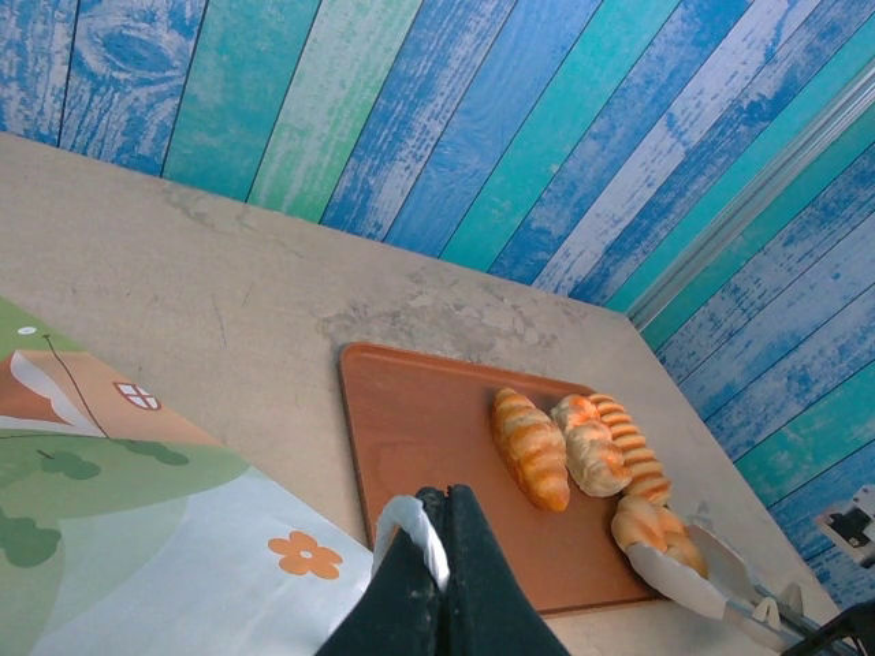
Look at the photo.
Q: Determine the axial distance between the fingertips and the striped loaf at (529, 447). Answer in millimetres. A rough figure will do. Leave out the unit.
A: 330
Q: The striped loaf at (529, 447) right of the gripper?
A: yep
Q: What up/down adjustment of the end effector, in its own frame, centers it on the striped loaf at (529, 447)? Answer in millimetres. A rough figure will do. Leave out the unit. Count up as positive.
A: -257
